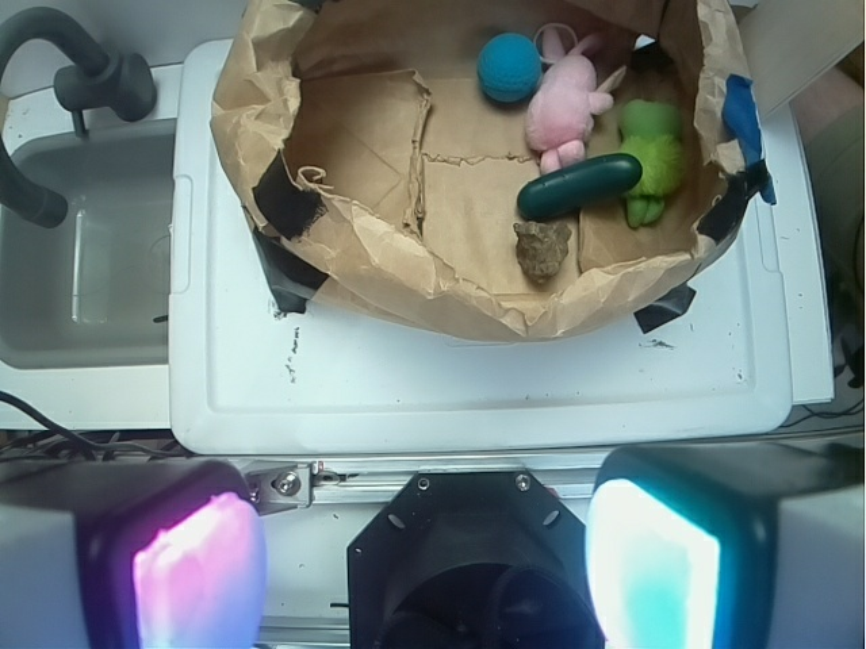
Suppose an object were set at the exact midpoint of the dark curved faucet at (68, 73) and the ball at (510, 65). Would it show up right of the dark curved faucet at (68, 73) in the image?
yes
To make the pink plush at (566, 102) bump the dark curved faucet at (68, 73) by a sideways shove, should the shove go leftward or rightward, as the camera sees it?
leftward
